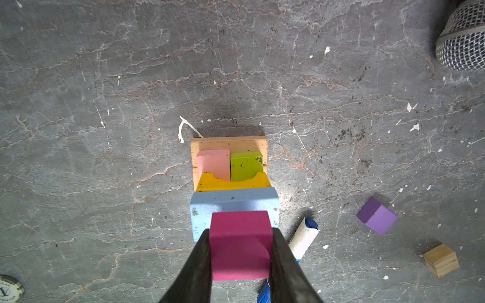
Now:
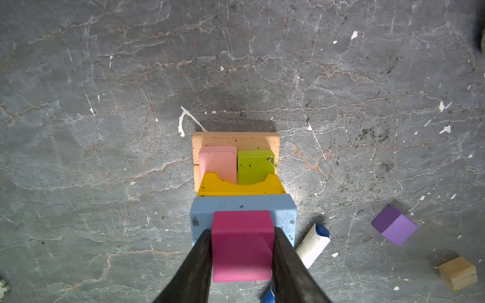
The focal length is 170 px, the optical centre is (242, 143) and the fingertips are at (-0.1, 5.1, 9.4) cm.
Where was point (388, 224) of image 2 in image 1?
[370, 215]
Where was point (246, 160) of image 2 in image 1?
[238, 161]
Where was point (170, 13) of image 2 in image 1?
[169, 38]
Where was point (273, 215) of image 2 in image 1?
[259, 204]
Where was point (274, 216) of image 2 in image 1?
[260, 204]
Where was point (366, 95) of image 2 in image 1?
[342, 100]
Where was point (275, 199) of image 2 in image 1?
[261, 191]
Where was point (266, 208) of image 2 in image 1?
[253, 199]
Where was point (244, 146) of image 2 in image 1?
[236, 148]
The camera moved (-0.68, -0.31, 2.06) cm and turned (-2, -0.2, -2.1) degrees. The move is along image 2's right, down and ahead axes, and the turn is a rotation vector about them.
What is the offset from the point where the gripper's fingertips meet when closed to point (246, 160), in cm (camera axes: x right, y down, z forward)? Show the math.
Same point in image 1: (238, 161)
Lens distortion: small
Without the rotation = (238, 161) rotated by (2, 0.2, 2.1) degrees = (238, 155)
Disparity in x = 238 - 246 = -8 px, too small to triangulate
Depth ≈ 13.4 cm
Right of the camera = (x - centre x) × depth / focal length = (246 - 242) × 13.4 / 170 = 0.3 cm
Down from the camera = (y - centre y) × depth / focal length = (160 - 143) × 13.4 / 170 = 1.3 cm
From the fingertips = (right, down, depth) - fingertips = (0.3, 1.3, 13.4) - (-0.1, 5.1, 9.4) = (0.4, -3.8, 4.0) cm
Between the fingers? no
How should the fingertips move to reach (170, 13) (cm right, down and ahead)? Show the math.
Same point in image 1: (169, 38)
Lens distortion: small
Without the rotation = (169, 38) rotated by (2, 0.2, 2.1) degrees = (172, 27)
Disparity in y = 27 - 13 = 14 px
Pixels from centre = 27 - 143 = -116 px
Depth = (focal length × move down - pixels from centre × move ahead) / disparity = (170 × (-0.31) - (-116) × 2.06) / 14 = (-52.7 - (-238.96)) / 14 = 186.26 / 14 = 13.3 cm
Right of the camera ≈ -5.6 cm
Down from the camera ≈ -9.5 cm
From the fingertips = (right, down, depth) - fingertips = (-5.6, -9.5, 13.3) - (-0.1, 5.1, 9.4) = (-5.5, -14.6, 3.9) cm
Between the fingers? no
